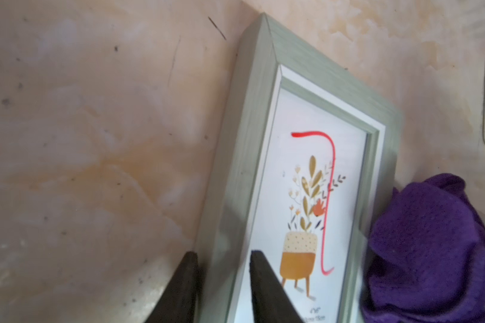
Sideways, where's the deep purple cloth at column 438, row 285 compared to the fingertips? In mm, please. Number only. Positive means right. +122
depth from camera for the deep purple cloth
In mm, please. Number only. 112
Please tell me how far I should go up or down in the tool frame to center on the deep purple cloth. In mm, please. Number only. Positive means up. -27
